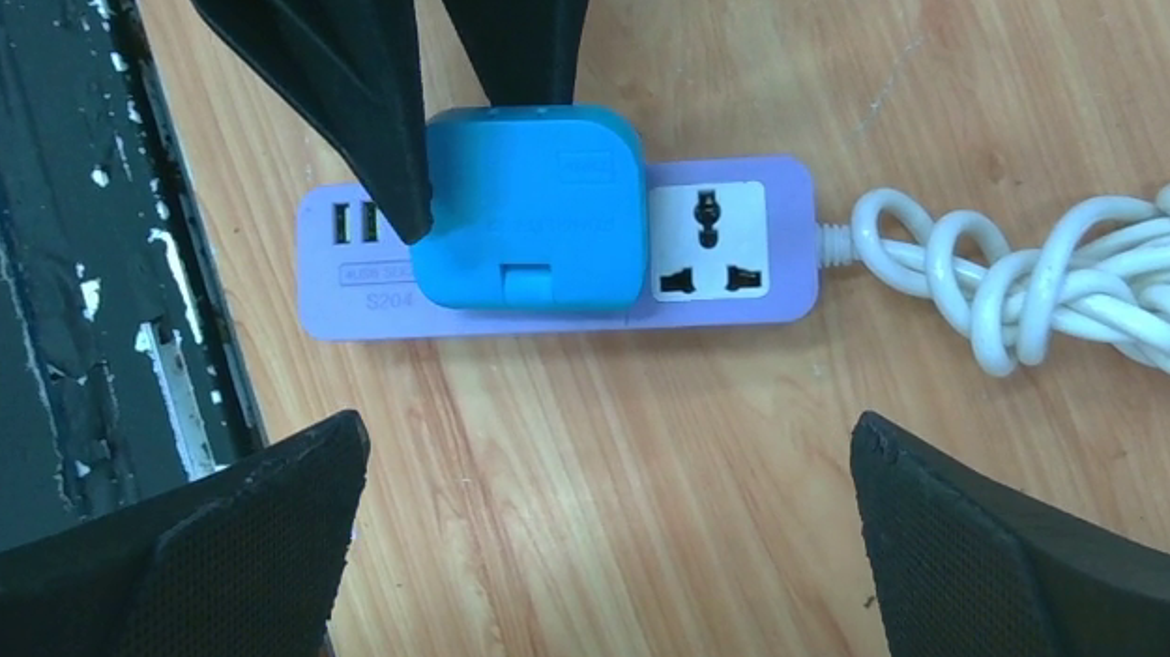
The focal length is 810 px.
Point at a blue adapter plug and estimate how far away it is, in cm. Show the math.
Pixel: (532, 246)
Edge pixels: (529, 107), (529, 309)
Apparent span = 309 − 107 = 202 px
Real span ≈ 5.3 cm
Distance from the camera = focal length × real span ÷ apparent span = 810 × 5.3 ÷ 202 = 21.3 cm
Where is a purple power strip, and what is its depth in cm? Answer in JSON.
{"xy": [362, 302], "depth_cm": 24.4}
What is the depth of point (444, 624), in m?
0.271
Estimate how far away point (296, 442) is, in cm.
12.4
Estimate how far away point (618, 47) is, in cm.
27.1
